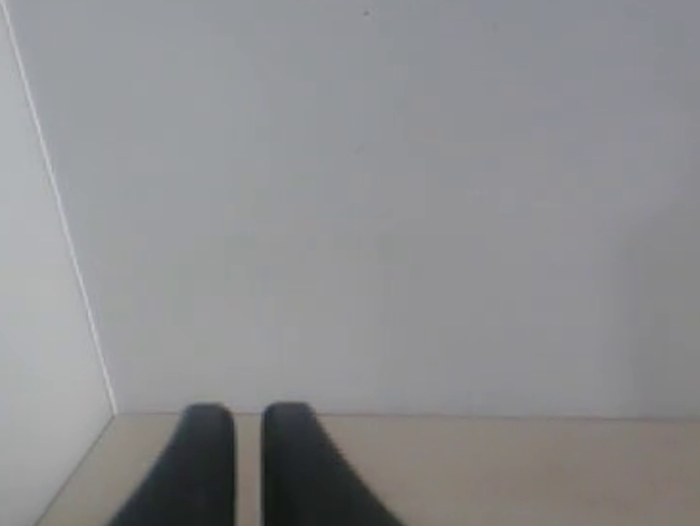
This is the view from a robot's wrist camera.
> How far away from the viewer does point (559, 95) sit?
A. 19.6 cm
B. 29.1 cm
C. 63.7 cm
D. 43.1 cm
C
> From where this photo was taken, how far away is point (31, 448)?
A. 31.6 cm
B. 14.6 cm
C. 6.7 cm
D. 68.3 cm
D
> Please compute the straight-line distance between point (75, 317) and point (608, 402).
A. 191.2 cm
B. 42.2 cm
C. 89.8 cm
B
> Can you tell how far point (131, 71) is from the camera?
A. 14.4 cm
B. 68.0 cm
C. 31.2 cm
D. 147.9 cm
B
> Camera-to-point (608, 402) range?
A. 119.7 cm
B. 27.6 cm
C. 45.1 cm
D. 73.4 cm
D
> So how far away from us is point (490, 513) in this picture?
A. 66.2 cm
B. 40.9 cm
A
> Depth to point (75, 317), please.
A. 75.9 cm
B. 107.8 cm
A
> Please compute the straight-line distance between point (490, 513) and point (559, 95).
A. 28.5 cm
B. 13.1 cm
A
